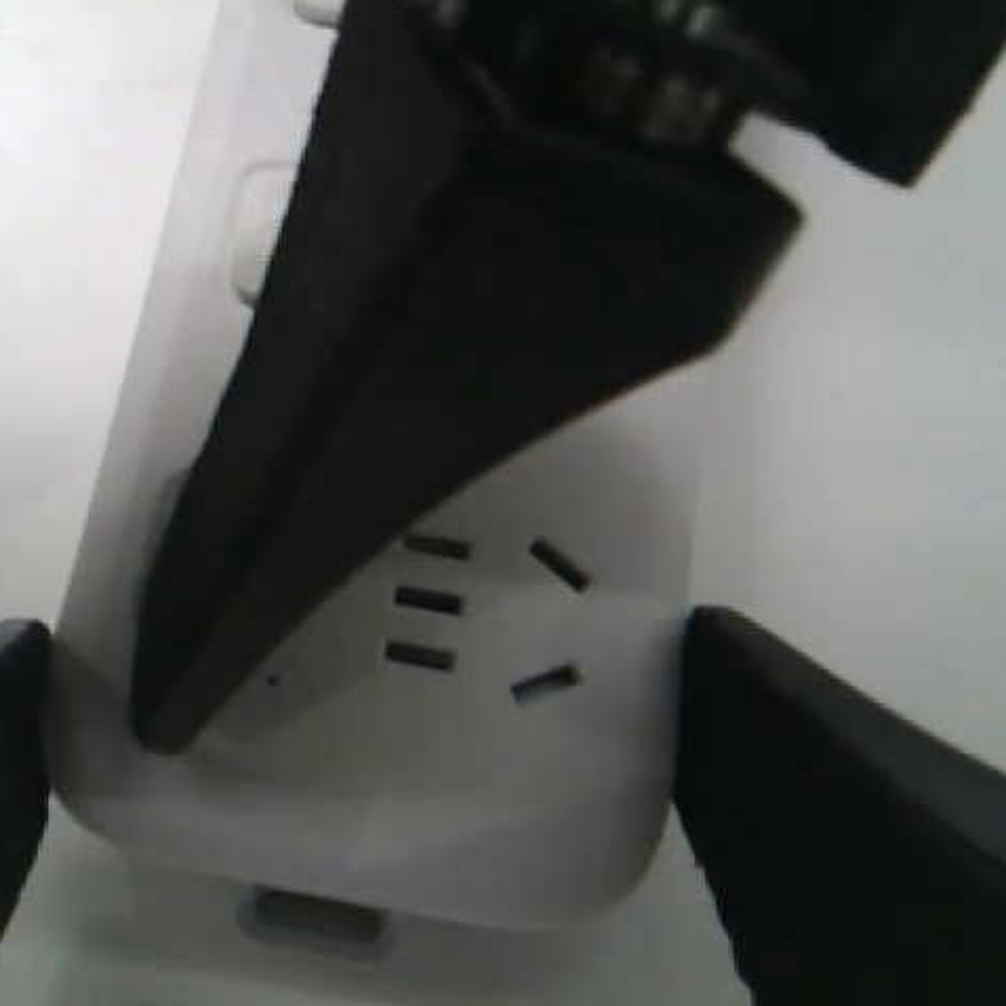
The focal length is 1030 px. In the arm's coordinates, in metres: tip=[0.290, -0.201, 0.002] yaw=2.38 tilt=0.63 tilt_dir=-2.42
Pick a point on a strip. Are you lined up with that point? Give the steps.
Strip: pixel (379, 777)
Where the gripper would land if lowered straight down: (368, 729)
Offset right in the picture ~ 0.000 m
Offset up in the picture ~ -0.004 m
Picture right, in the arm's axes = (cos(yaw), sin(yaw)) = (cos(2.38), sin(2.38)) = (-0.724, 0.690)
Picture up, in the arm's axes = (-sin(yaw), cos(yaw)) = (-0.690, -0.724)
Move = offset right * picture right + offset up * picture up = 0.000 * (-0.724, 0.690) + (-0.004) * (-0.690, -0.724) = (0.003, 0.003) m
Target = tip + move = (0.290, -0.201) + (0.003, 0.003) = (0.293, -0.198) m
Length of the move = sqrt(0.003**2 + 0.003**2) = 0.004 m
Lined up (within 0.02 m)? 0.004 < 0.02, so yes
